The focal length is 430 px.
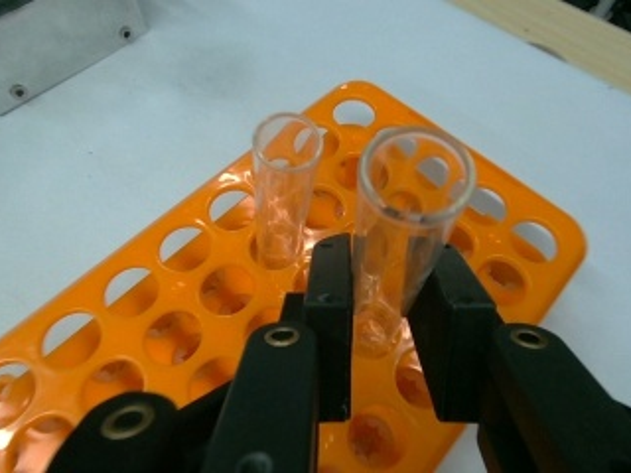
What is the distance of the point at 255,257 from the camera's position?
6.05 inches

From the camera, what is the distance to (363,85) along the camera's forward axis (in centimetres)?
18.9

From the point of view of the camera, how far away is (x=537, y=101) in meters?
0.25

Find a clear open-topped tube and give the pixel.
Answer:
(403, 227)

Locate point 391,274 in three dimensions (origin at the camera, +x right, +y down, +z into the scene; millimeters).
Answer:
(13, 7, 73)

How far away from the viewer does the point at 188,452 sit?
2.42 inches

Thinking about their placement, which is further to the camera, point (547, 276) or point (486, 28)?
point (486, 28)

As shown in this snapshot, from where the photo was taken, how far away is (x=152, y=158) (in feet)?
0.76

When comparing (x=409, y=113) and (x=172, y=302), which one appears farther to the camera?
(x=409, y=113)

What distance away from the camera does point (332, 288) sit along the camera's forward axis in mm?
78

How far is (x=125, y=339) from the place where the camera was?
0.450 feet

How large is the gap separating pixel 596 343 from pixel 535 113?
0.448 feet

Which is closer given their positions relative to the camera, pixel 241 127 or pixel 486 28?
pixel 241 127

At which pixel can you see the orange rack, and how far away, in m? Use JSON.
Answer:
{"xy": [166, 326], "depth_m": 0.142}

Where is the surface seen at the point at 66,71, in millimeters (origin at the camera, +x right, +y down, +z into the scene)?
(-146, -97, 257)

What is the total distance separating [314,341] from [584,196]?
0.21 meters

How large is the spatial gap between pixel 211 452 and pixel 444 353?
0.04 m

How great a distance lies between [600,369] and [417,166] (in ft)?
0.54

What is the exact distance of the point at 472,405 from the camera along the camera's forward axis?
0.07 m
